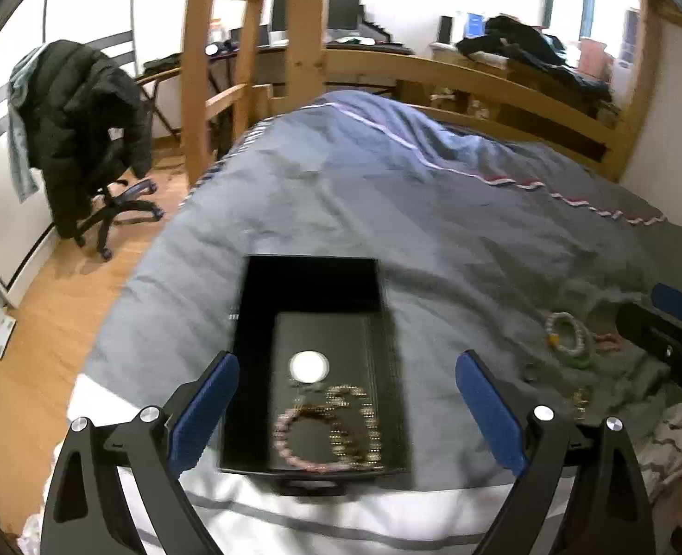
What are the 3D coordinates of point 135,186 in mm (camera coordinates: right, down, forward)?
(-1169, -512, 1258)

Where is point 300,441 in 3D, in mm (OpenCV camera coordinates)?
(-33, 133, 204)

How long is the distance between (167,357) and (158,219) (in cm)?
136.7

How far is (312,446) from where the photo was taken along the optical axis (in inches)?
7.99

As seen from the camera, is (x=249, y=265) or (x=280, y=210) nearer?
(x=249, y=265)

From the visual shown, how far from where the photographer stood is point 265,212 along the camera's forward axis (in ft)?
1.029

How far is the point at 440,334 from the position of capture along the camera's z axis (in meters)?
0.269

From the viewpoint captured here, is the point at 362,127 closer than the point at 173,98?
Yes

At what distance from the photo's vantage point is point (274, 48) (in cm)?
115.8

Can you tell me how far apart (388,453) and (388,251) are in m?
0.200

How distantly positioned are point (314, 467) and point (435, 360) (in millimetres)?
145

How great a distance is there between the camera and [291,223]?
322 millimetres

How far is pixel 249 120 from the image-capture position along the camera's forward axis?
2.267 feet

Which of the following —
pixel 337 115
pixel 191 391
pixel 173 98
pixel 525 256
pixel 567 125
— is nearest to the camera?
pixel 191 391

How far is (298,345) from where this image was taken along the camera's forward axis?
0.859 feet

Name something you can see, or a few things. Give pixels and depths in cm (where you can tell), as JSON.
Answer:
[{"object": "wooden bunk bed", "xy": [468, 77], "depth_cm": 56.8}, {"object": "white disc", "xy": [308, 365], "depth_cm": 24.7}, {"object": "gold bead bracelet", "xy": [366, 416]}, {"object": "black jacket", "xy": [88, 123]}, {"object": "black open box", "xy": [259, 323], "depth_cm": 25.9}, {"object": "duvet", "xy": [398, 211], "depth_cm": 35.4}]

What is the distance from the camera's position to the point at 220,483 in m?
0.161

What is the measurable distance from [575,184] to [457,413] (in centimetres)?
57.7
